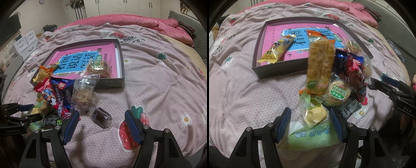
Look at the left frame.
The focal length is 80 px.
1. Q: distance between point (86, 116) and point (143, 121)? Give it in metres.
0.104
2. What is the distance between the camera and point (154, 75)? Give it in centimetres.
17.3
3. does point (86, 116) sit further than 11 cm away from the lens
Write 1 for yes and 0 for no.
1
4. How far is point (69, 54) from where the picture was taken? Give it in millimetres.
297
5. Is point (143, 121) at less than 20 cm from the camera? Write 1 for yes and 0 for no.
1
